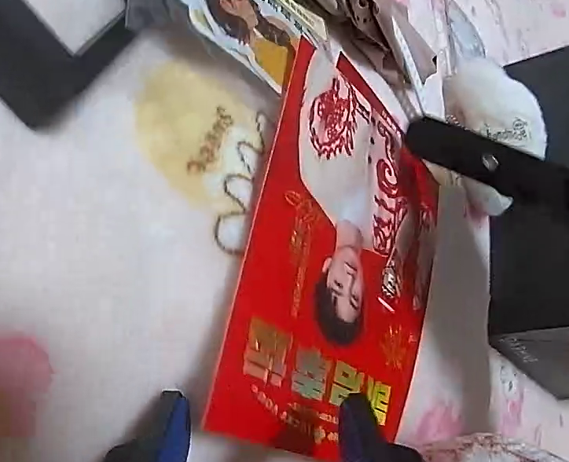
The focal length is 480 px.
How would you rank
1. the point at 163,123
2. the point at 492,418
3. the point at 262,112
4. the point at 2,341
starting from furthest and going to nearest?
the point at 492,418
the point at 262,112
the point at 163,123
the point at 2,341

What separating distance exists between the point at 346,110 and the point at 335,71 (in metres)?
0.017

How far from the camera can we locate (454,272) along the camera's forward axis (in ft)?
0.826

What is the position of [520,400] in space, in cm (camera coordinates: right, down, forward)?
(18.9, 12.8, 33.4)

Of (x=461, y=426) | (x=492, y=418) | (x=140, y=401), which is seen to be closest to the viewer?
(x=140, y=401)

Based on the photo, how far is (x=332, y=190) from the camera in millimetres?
161

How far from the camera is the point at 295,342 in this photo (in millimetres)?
135

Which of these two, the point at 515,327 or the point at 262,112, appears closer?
the point at 262,112

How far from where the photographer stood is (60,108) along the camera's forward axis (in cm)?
8.9

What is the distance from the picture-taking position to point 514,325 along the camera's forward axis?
0.911ft

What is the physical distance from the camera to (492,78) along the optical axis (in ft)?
0.909

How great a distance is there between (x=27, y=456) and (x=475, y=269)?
0.861ft

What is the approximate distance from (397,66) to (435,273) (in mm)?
106

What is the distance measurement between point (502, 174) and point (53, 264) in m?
0.150

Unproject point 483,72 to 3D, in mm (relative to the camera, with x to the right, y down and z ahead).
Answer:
(127, -103, 280)

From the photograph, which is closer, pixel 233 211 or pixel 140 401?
pixel 140 401

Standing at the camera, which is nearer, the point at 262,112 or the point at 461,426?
the point at 262,112

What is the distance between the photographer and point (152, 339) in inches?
4.05

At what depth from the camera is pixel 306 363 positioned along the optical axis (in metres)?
0.137

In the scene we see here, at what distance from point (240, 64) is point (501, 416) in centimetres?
28.6

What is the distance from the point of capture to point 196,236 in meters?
0.119

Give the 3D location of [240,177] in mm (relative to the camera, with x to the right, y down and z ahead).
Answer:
(-12, -15, 134)

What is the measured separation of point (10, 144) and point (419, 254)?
0.160 meters
